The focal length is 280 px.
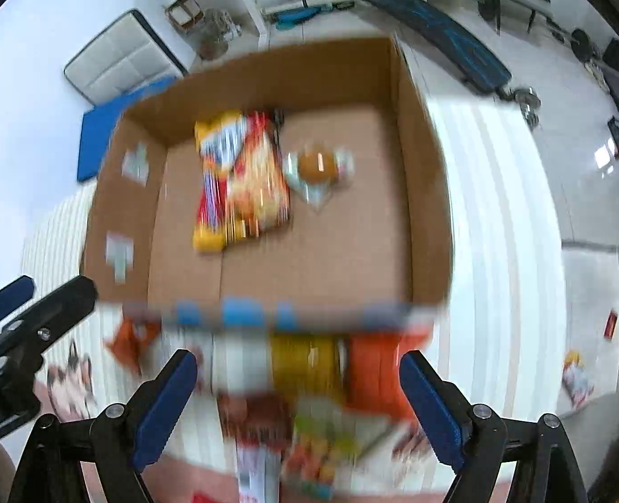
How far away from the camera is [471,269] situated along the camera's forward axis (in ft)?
0.791

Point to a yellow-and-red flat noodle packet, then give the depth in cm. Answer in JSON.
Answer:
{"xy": [239, 178], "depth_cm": 26.9}

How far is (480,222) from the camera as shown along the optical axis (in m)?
0.246

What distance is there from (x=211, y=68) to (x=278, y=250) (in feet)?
0.680

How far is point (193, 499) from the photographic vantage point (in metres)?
0.251

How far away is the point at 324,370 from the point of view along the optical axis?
0.743 ft

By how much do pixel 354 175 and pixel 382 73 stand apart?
4.64 inches

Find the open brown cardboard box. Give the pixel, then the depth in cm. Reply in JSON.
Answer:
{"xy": [425, 187], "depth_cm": 20.3}

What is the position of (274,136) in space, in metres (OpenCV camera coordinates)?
(-0.037, -0.128, 0.286)

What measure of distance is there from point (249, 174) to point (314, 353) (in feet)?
0.603

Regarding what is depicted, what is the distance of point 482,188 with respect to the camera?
9.89 inches

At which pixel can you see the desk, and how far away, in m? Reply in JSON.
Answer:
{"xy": [501, 250], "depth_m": 0.236}

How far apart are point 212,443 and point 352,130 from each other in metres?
0.409

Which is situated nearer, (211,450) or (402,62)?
(402,62)

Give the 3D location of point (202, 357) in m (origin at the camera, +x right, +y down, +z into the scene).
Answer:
(-0.125, 0.123, 0.290)

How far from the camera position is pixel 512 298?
0.737ft

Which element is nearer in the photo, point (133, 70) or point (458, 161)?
point (458, 161)

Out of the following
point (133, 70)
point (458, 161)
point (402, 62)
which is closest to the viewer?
point (402, 62)

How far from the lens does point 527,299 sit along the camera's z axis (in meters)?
0.220

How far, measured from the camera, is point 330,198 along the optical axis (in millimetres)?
278
